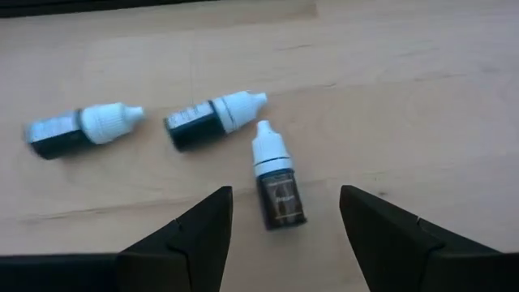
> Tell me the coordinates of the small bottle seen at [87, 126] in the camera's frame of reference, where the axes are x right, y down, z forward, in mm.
[-79, -10, 119]
